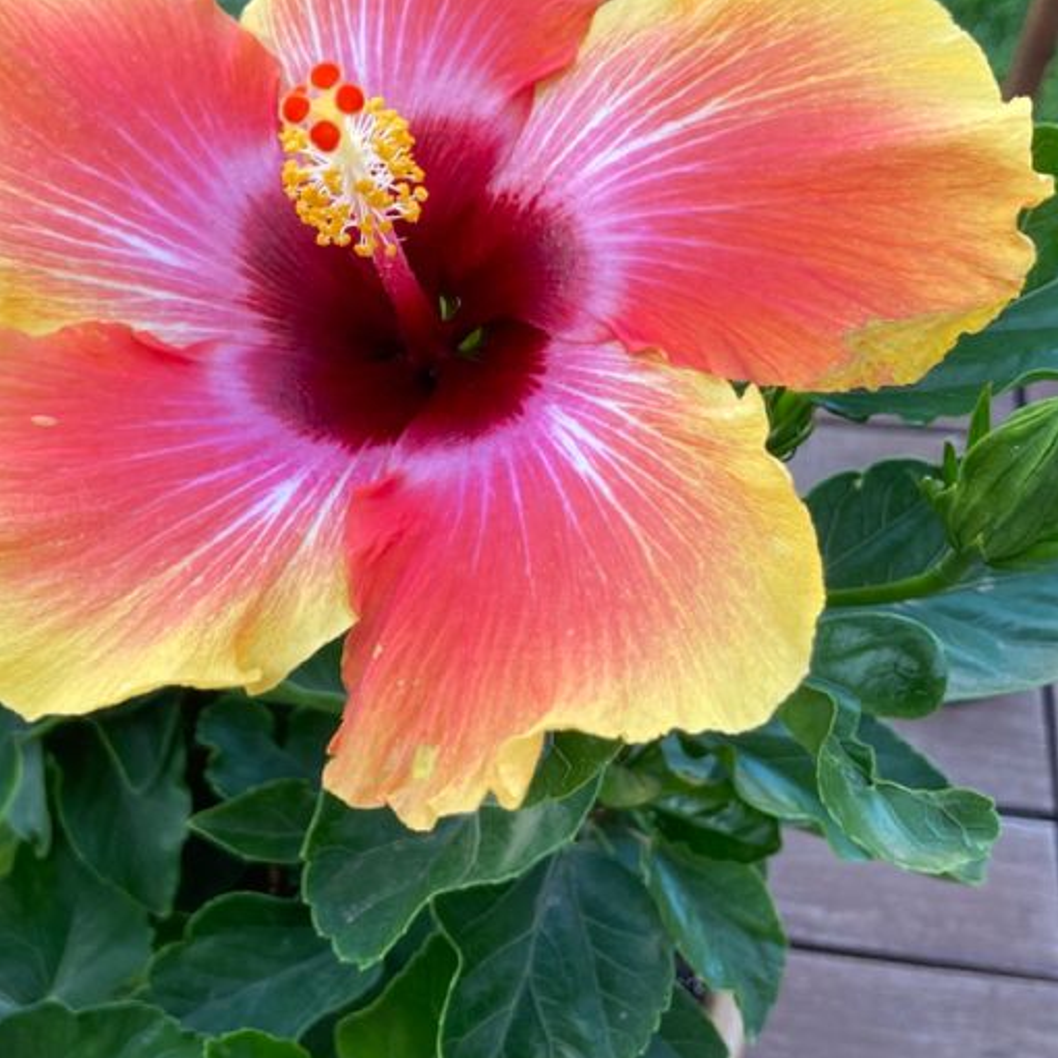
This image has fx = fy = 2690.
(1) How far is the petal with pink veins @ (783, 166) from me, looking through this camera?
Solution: 381 mm
